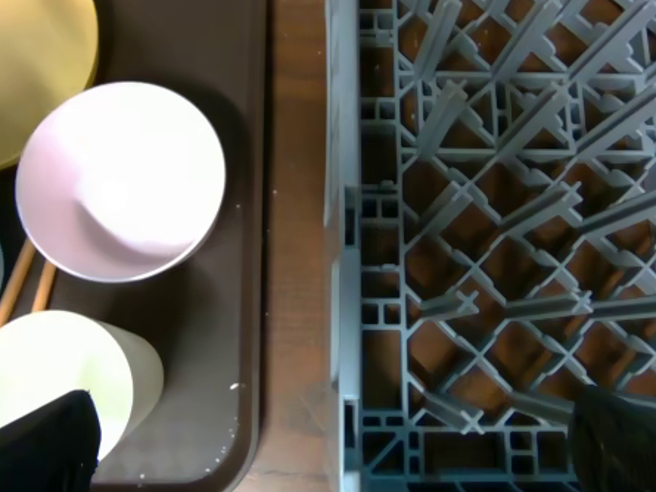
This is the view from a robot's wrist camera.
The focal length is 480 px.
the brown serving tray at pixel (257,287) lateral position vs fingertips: left: 0.044 m
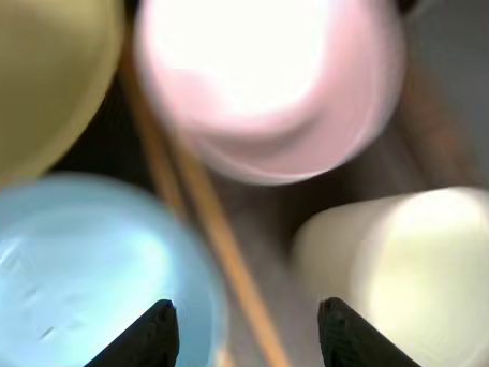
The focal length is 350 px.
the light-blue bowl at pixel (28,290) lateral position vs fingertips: left: 0.102 m
